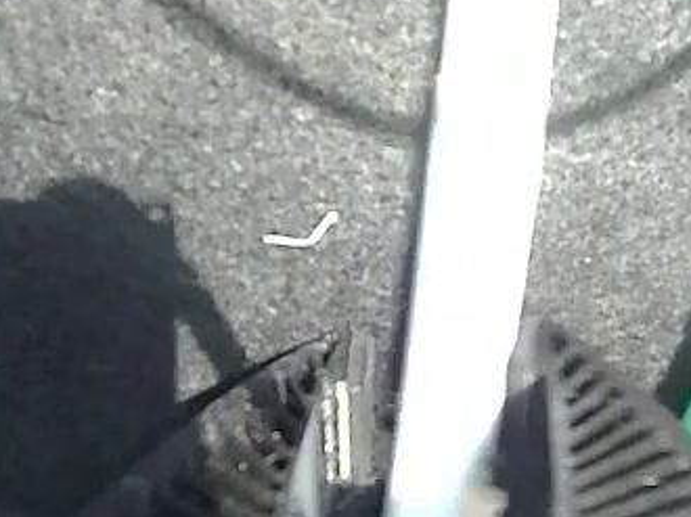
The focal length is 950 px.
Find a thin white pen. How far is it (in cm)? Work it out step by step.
Pixel: (478, 158)
Endpoints: (405, 331), (513, 345)
Span in pixels = sqrt((513 - 405)^2 + (345 - 331)^2) = 109 px
True span ≈ 1.4 cm
Depth = focal length * true span / span in pixels = 950 * 1.4 / 109 = 12.2 cm
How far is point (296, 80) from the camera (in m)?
0.118
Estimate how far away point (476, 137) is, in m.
0.120
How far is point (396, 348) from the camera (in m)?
0.123
